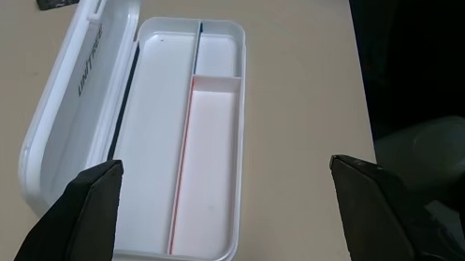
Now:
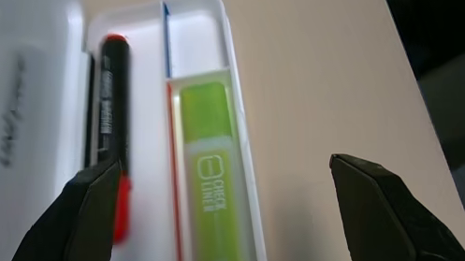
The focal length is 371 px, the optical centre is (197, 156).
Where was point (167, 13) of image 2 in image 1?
[202, 31]
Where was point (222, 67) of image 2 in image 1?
[235, 77]
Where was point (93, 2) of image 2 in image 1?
[143, 8]
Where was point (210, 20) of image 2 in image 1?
[233, 43]
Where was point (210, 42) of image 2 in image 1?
[229, 59]
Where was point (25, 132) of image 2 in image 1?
[92, 79]
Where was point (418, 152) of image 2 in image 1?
hidden
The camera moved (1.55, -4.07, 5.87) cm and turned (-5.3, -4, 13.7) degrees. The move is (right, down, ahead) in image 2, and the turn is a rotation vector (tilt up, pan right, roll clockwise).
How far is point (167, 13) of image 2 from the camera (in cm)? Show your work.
In image 1: (202, 31)
Lens distortion: small
Corrected for the turn = (202, 31) rotated by (5.3, 4, -13.7) degrees = (193, -9)
Parallax in x = 193 - 167 = 26 px
Pixels from centre = 193 - 197 = -4 px
Depth = (focal length * move right - pixels from centre * move ahead) / parallax = (371 * 1.55 - (-4) * 5.87) / 26 = (575.05 - (-23.48)) / 26 = 598.53 / 26 = 23.0 cm
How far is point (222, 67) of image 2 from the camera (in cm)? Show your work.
In image 1: (235, 77)
Lens distortion: small
Corrected for the turn = (235, 77) rotated by (5.3, 4, -13.7) degrees = (238, 30)
Parallax in y = 30 - 67 = -37 px
Pixels from centre = 30 - 156 = -126 px
Depth = (focal length * move down - pixels from centre * move ahead) / parallax = (371 * (-4.07) - (-126) * 5.87) / (-37) = (-1509.97 - (-739.62)) / (-37) = -770.35 / (-37) = 20.8 cm
